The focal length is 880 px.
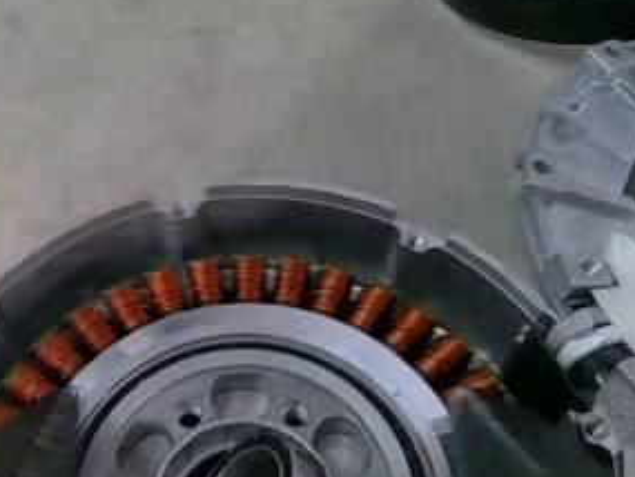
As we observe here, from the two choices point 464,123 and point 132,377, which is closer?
point 132,377

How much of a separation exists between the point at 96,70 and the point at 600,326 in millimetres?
114

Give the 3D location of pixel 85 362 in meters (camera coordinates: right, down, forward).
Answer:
(-0.027, 0.015, 0.101)

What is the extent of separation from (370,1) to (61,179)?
0.07 m

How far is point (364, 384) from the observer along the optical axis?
0.10 m

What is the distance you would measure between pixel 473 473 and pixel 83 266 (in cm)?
5.4

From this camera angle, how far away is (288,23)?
18.7 cm

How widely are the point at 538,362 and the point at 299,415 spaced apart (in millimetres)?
31

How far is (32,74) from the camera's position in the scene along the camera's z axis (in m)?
0.18

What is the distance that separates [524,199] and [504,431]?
0.05m

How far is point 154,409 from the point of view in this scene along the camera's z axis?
95mm

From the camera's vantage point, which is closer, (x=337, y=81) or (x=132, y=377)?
(x=132, y=377)

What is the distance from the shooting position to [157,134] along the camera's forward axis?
17.1cm

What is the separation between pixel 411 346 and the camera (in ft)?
0.34

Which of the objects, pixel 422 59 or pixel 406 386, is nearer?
pixel 406 386

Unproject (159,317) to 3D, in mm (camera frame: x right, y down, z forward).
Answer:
(-19, 9, 103)

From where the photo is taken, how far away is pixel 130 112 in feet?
0.57

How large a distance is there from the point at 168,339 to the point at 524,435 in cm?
3.9

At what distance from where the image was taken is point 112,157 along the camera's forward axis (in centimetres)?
16.8

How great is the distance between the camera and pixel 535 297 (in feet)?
0.36

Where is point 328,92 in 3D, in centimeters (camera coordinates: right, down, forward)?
(0.2, -2.8, 17.6)
